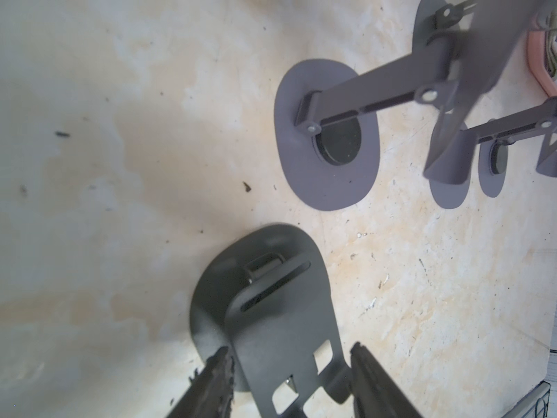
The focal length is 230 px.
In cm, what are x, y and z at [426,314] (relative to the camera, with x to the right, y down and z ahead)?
(14.0, 9.3, 21.1)

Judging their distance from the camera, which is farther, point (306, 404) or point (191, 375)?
point (306, 404)

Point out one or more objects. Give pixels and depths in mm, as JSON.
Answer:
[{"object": "folded phone stand", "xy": [270, 308], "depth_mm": 114}]

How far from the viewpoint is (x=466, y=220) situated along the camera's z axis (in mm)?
244

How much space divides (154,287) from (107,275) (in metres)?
0.017

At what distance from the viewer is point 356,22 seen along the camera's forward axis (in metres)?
0.153

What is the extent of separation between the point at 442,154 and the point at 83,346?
0.464 ft

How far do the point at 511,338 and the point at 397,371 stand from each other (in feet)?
1.025

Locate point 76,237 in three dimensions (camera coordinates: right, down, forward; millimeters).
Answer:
(-73, 10, 86)

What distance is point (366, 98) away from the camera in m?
0.097

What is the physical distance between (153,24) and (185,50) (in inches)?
0.50

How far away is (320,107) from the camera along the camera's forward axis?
0.119 m

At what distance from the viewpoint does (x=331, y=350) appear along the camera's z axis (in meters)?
0.149

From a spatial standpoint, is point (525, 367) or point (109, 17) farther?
point (525, 367)

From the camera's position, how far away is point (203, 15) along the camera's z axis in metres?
0.107

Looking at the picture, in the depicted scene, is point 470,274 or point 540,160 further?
point 470,274

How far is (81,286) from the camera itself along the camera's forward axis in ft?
0.284

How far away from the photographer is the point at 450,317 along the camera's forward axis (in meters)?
0.236
